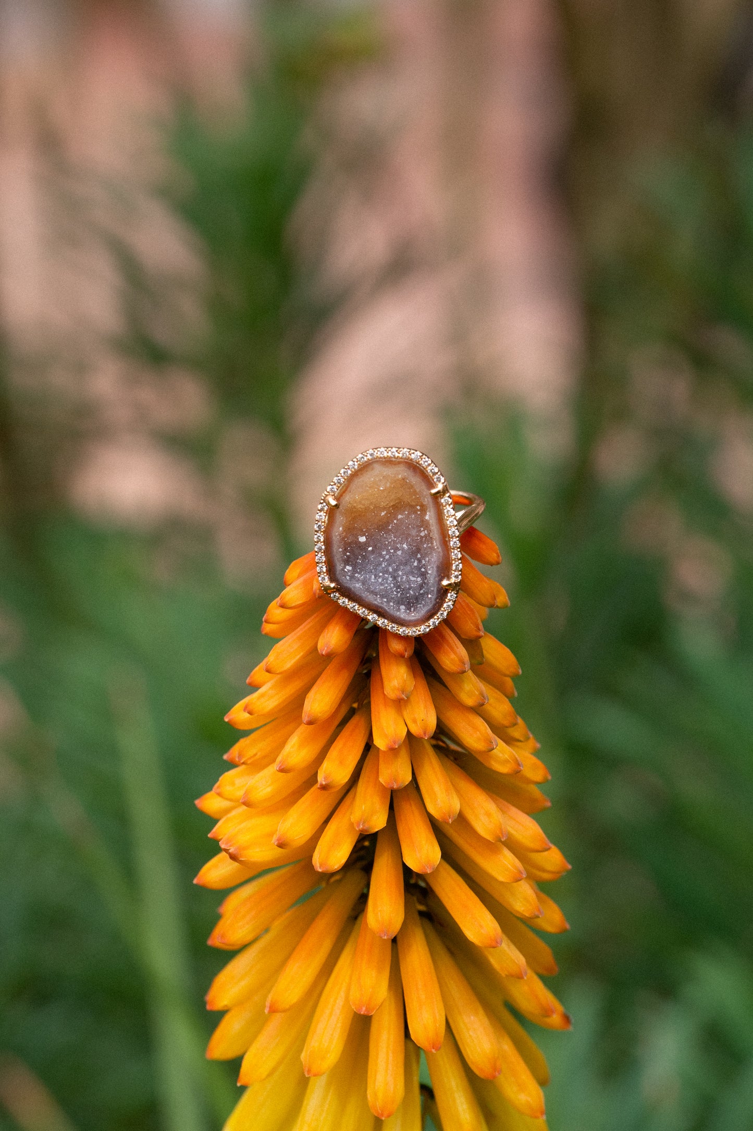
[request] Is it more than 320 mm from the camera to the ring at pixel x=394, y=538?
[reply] no
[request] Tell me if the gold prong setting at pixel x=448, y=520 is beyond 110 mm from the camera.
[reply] yes
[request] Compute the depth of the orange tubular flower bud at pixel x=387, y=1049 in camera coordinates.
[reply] 161 mm
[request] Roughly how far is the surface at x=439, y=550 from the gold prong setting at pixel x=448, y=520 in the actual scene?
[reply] 4 mm
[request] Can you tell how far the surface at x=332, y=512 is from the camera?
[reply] 175 mm
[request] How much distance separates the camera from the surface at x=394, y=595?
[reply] 163 mm
